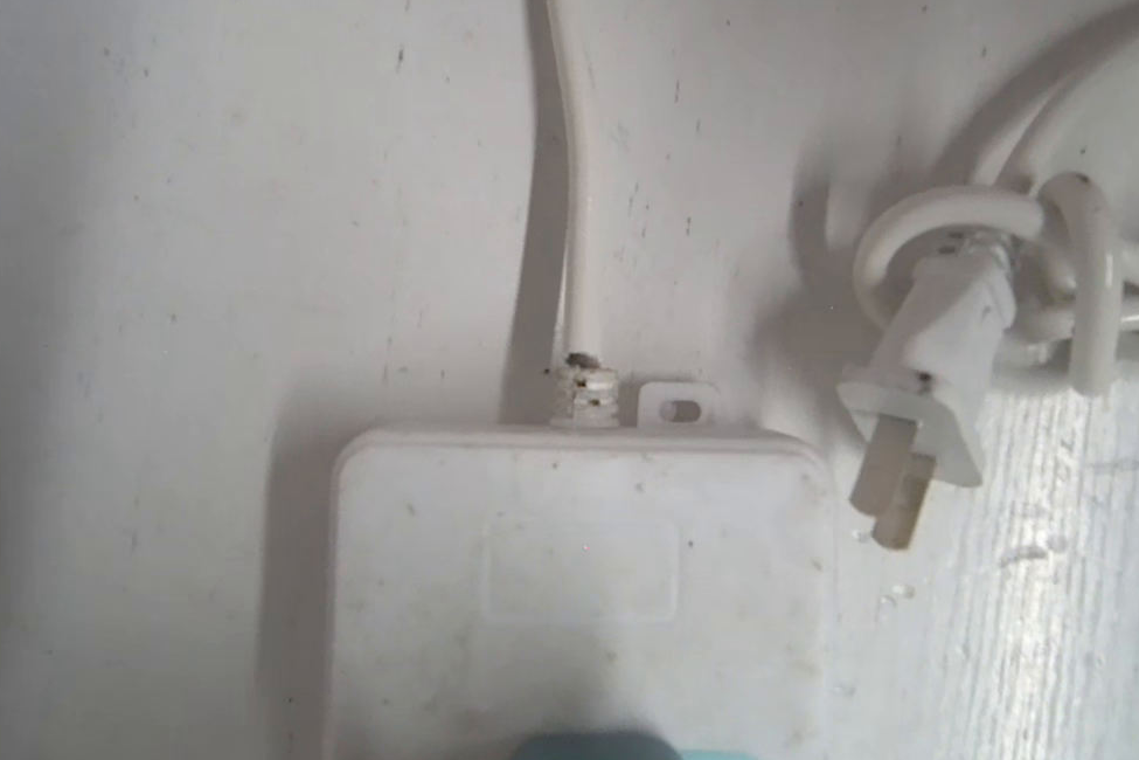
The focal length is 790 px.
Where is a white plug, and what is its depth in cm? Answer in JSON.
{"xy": [915, 395], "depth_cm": 12.1}
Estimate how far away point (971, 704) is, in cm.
14.8
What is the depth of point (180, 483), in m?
0.15
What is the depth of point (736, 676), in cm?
11.8
